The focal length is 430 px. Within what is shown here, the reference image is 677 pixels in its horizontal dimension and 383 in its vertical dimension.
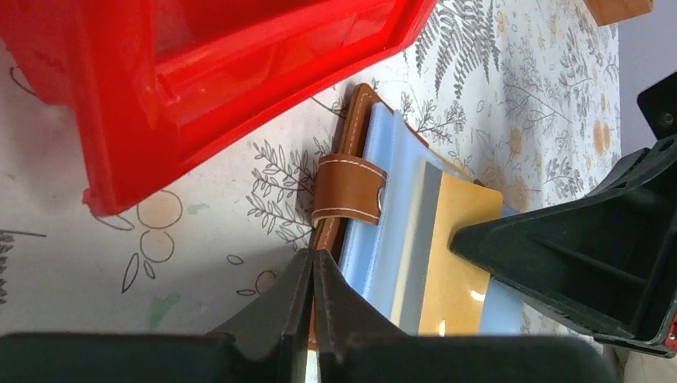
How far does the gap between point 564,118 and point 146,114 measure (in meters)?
0.398

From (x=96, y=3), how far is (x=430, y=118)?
0.188 metres

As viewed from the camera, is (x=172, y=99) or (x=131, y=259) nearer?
(x=172, y=99)

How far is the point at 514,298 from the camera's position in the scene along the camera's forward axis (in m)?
0.225

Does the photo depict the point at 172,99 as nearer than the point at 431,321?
Yes

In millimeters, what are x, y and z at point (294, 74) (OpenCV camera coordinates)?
(-11, -29, 106)

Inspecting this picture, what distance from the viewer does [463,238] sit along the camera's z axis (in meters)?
0.204

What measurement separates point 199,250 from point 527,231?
0.500 feet

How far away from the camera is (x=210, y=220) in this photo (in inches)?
4.93

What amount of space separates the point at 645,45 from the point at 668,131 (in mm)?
448

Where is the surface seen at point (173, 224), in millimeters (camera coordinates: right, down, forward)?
(-46, 9, 117)

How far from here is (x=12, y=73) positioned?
3.60 inches

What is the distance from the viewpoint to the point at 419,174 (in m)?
0.189

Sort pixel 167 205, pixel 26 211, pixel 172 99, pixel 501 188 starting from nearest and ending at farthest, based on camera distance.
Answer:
pixel 172 99 → pixel 26 211 → pixel 167 205 → pixel 501 188

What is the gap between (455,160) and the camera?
0.777 feet

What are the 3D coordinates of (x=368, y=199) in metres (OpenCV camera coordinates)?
(0.011, 0.003, 0.155)

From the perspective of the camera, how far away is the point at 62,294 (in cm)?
9.6

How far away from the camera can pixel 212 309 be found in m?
0.124

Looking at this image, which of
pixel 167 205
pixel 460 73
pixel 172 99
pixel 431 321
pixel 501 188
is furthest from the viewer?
pixel 501 188

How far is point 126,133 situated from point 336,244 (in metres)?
0.101

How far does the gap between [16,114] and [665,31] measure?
0.738 m

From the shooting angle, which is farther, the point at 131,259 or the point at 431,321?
the point at 431,321

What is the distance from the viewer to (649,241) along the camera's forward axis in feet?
0.642
